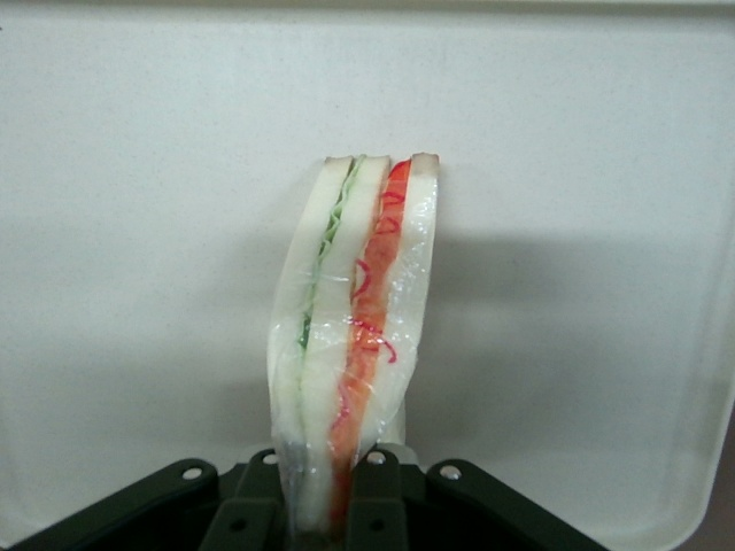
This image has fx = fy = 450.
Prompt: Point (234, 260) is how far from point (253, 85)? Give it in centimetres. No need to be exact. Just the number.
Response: 7

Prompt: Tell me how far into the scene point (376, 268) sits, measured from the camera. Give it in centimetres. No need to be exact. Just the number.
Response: 14

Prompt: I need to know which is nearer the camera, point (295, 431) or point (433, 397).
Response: point (295, 431)

